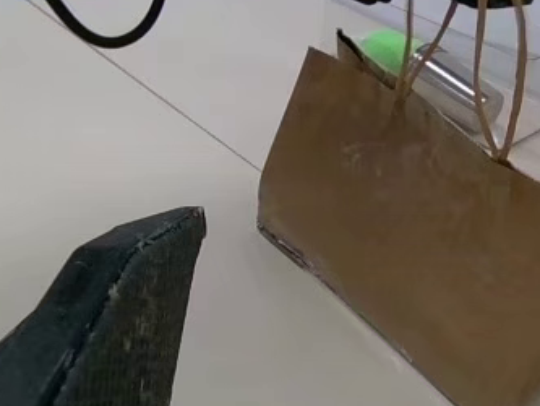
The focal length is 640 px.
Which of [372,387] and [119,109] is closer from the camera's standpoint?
[372,387]

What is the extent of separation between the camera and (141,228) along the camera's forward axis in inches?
3.53

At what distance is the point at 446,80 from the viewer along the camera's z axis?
57.7cm

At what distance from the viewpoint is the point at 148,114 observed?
0.513 m

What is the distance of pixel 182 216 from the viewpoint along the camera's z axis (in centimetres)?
9.7

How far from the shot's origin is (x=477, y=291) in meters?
0.291

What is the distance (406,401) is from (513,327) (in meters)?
0.065

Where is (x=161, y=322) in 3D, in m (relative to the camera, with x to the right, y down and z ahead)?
(-0.014, 0.015, 0.087)

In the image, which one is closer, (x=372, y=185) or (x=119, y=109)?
(x=372, y=185)

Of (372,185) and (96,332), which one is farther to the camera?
(372,185)

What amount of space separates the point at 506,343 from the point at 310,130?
15.3cm

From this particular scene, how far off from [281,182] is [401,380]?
131 mm

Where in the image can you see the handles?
(480, 30)

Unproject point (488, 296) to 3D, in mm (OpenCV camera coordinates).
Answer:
(101, 43, 286)

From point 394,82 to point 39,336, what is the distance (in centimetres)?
27.4

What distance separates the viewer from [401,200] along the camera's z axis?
1.038ft

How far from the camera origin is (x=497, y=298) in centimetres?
28.3

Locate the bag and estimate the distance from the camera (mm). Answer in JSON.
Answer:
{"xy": [430, 234], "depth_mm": 306}

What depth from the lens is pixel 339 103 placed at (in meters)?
0.338
